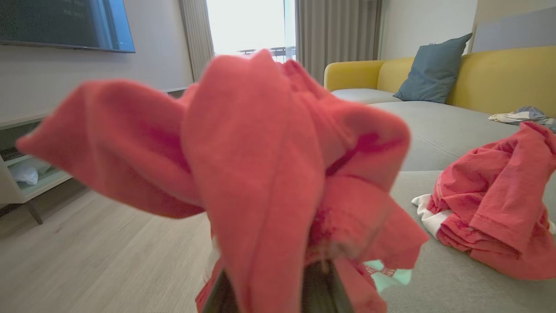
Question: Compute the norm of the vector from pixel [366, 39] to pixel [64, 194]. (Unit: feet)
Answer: 13.3

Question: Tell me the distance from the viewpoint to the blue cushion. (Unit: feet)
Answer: 4.7

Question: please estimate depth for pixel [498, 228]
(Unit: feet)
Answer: 0.7

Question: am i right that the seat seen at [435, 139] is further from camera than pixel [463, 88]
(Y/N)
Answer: N

